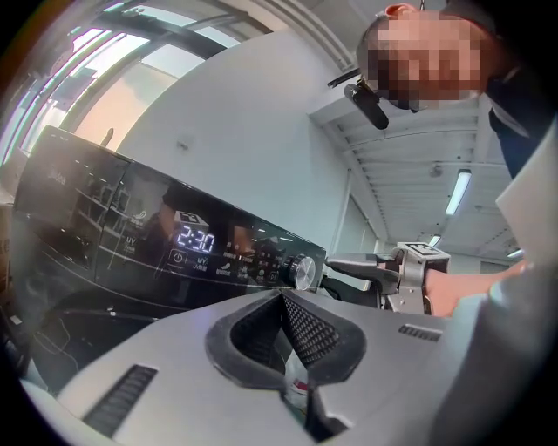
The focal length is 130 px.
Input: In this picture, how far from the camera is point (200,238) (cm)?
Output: 13.9 cm
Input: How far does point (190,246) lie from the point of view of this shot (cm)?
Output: 13.2 cm
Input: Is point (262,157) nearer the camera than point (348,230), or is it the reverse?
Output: point (262,157)
